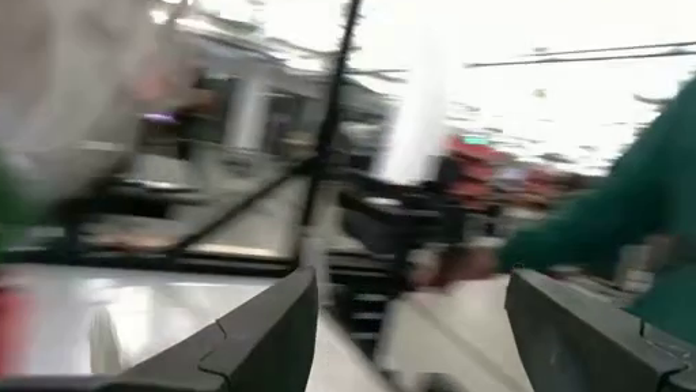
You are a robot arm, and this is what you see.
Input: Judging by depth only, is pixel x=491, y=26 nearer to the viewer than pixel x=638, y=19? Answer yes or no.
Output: no
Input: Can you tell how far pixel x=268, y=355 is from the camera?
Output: I'd estimate 7 cm.
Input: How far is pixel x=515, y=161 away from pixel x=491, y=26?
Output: Straight line: 134 cm.
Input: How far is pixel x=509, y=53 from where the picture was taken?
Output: Somewhere near 425 cm.
